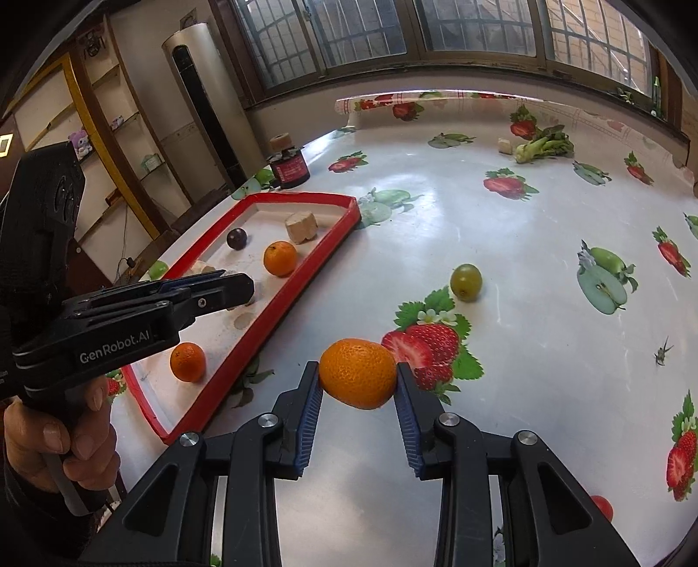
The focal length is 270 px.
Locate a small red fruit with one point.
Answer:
[601, 508]

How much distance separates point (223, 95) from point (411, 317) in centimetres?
206.7

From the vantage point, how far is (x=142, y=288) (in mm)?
139

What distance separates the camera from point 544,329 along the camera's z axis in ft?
0.542

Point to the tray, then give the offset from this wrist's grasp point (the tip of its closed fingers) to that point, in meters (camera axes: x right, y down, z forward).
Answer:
(301, 271), offset (-0.048, -0.062, 0.100)

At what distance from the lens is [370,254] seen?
0.260m

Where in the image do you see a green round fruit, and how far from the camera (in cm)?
(466,281), 18.7 cm

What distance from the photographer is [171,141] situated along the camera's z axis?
1.471 metres

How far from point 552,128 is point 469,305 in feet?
1.468

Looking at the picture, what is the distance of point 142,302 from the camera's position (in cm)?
9.5

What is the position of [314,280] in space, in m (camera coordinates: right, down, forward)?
(-0.040, -0.019, 0.255)

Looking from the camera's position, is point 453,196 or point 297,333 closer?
point 297,333

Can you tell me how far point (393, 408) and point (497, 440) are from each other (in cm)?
9.7

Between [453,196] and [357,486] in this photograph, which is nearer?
[357,486]

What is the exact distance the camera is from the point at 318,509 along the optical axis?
0.423 feet

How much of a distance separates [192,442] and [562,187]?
0.437m

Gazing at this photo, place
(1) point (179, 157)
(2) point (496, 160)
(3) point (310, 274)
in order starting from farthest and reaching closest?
1. (1) point (179, 157)
2. (2) point (496, 160)
3. (3) point (310, 274)

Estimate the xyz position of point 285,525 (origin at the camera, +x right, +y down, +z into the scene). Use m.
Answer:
(-0.046, 0.146, 0.123)

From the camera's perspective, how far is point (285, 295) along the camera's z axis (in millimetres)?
220

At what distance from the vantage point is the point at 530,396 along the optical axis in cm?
14.0
